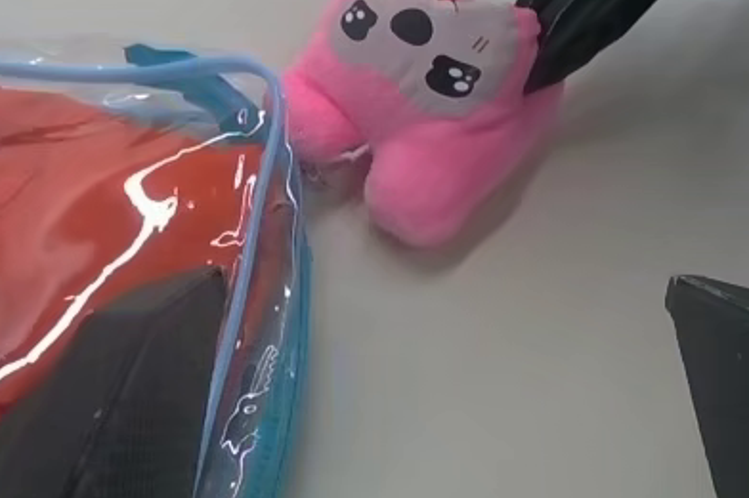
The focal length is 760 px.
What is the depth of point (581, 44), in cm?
24.7
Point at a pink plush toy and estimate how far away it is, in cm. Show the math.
Location: (413, 69)
Endpoints: (330, 9), (512, 169)
Span in pixels = sqrt((512 - 330)^2 + (169 - 9)^2) = 242 px
Physical span ≈ 8.3 cm
Distance = focal length * physical span / span in pixels = 760 * 8.3 / 242 = 26.1 cm
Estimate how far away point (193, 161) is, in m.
0.246
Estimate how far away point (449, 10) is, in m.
0.242
